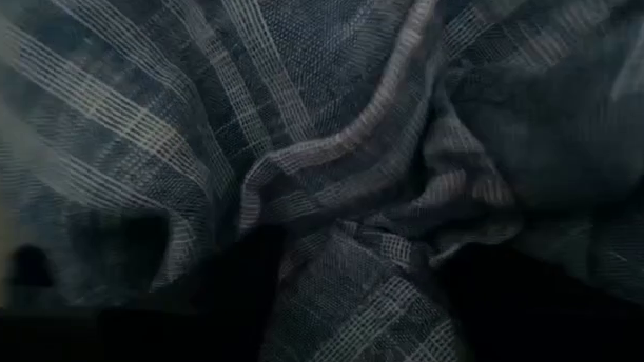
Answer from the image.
Taking depth into account, what's the distance between the blue-white plaid shirt at column 334, row 147 and pixel column 215, row 62?
A: 11 mm
B: 39 mm
C: 21 mm
=> B
Length of the straight line joining pixel column 336, row 14 and pixel column 297, row 48?
A: 13 mm
B: 53 mm
C: 106 mm
D: 26 mm
=> A
In this image, is pixel column 145, row 97 over 120 mm away from the camera?
A: No
B: Yes
=> A
Give me the range from the camera to the blue-white plaid shirt at column 334, row 147.
A: 24 mm
B: 12 mm
C: 89 mm
D: 46 mm
=> C
how far away is pixel column 336, row 14 from the camera in this shot
A: 39 mm
B: 8 mm
C: 86 mm
D: 18 mm
=> C
Where along the depth axis is pixel column 215, row 62, counting from the camera?
A: 140 mm
B: 91 mm
=> B
Measure the straight-line distance from pixel column 145, row 97 to pixel column 340, row 284.
A: 138 mm
B: 68 mm
=> B
If I drew a straight line from pixel column 409, row 167 to pixel column 130, row 253, how long would it be?
A: 136 mm
B: 78 mm
C: 237 mm
=> B
